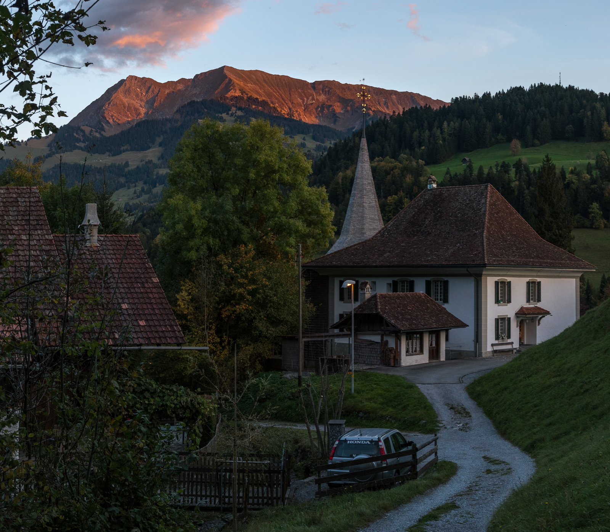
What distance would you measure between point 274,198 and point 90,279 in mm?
39403

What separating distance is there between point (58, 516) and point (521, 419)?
20821 millimetres

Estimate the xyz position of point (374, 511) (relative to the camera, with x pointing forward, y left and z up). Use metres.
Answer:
(13.10, -1.39, -4.88)

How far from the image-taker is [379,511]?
43.4ft

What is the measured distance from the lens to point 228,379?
34719 millimetres

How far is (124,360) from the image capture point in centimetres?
625

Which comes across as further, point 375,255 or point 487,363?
point 375,255

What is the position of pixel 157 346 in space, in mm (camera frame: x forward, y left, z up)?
(17297, 3859, -2107)

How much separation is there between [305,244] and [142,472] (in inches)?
1631

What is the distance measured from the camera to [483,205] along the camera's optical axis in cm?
4797

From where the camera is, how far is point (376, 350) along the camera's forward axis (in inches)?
1492

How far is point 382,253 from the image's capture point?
47.0 metres

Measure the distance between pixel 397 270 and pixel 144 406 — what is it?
3926 cm

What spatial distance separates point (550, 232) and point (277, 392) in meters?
37.9

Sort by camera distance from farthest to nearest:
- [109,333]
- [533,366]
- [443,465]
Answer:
[533,366] → [443,465] → [109,333]

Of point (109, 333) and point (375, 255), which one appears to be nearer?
point (109, 333)

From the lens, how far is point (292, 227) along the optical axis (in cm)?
4494

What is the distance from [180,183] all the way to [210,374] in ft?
56.3

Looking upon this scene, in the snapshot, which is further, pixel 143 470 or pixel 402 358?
pixel 402 358

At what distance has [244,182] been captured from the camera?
45.9 meters

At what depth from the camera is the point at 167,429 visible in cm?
720

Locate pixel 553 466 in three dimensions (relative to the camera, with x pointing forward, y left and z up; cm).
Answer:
(1470, -552, -446)

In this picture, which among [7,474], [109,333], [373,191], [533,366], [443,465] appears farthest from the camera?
[373,191]
